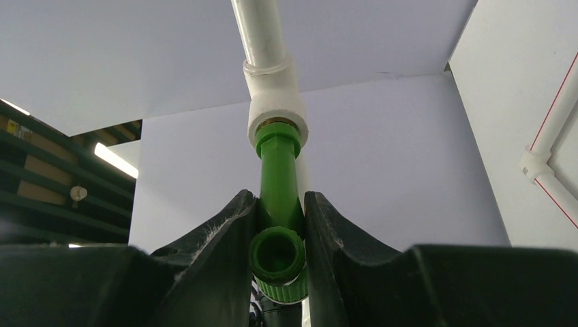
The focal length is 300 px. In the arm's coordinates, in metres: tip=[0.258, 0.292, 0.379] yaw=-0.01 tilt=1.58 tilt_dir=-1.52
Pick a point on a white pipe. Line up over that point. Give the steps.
White pipe: pixel (249, 18)
Going straight down, the gripper lands: right of the image
Error right in the image ≈ -0.051 m
Error up in the image ≈ -0.086 m
Image right, in the arm's axes = (cos(yaw), sin(yaw)) = (cos(-0.01), sin(-0.01)) = (1.000, -0.010)
Image up, in the arm's axes = (-sin(yaw), cos(yaw)) = (0.010, 1.000)
Move = error right × image right + error up × image up = -0.051 × (1.000, -0.010) + (-0.086) × (0.010, 1.000) = (-0.052, -0.085) m
New position = tip + move = (0.258, 0.292) + (-0.052, -0.085) = (0.206, 0.207) m
Length of the move = √((-0.052)² + (-0.085)²) = 0.100 m
Lined up before the move (within 0.02 m)? 0.100 ≥ 0.02, so no
